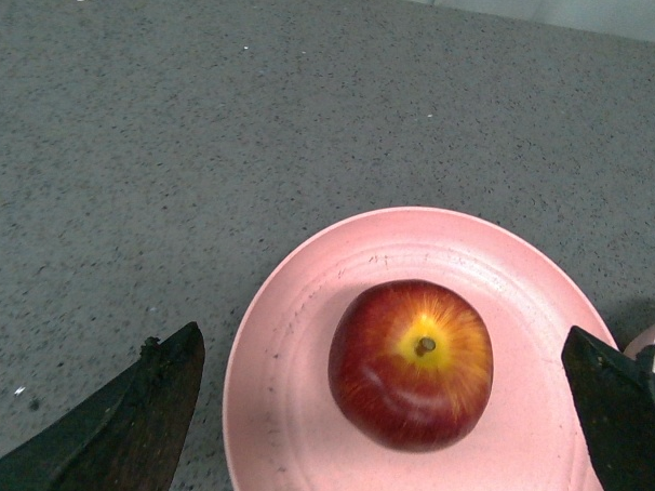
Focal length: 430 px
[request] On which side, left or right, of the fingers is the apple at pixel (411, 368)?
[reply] right
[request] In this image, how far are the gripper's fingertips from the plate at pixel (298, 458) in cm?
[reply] 15.1 cm
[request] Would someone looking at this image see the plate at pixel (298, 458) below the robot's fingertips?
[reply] yes
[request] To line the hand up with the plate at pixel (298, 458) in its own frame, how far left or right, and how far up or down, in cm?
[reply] 3.1 cm left, 13.4 cm down
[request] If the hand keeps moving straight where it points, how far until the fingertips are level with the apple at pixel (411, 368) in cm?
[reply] 5.5 cm
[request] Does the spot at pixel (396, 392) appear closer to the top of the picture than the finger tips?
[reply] no
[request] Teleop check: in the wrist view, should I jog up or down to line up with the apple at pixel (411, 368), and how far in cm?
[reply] 6.2 cm down
